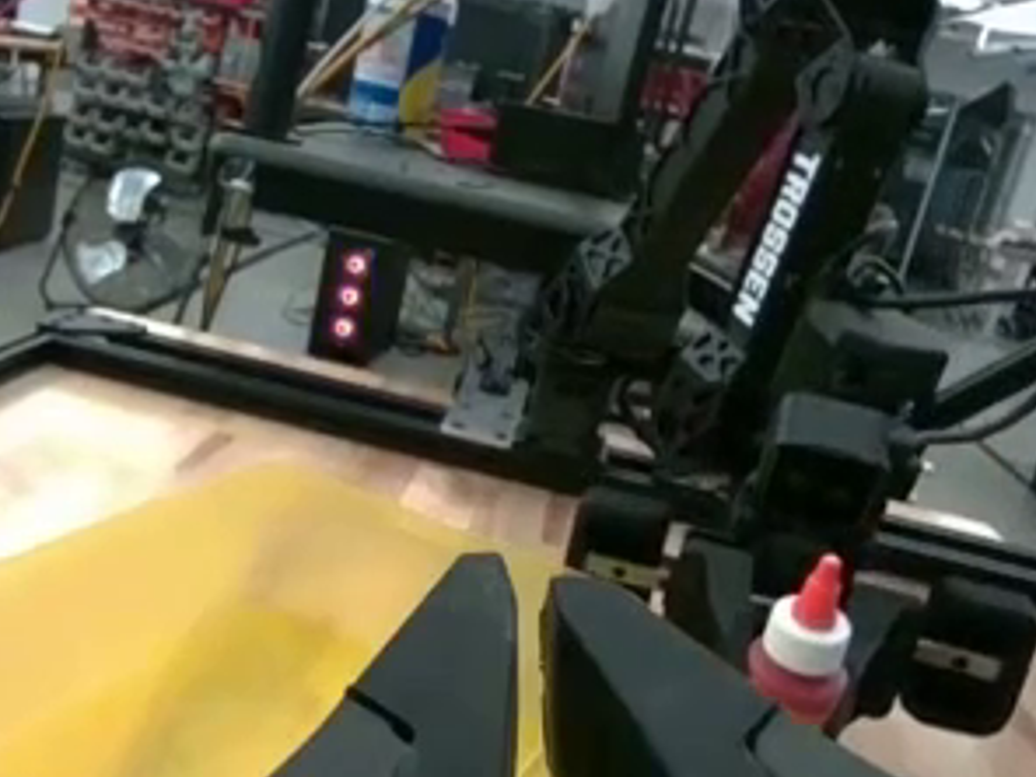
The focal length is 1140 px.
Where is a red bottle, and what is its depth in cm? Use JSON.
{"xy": [796, 659], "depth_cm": 39.1}
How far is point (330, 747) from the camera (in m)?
0.07
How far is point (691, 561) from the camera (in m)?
0.46
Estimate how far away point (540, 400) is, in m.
0.88
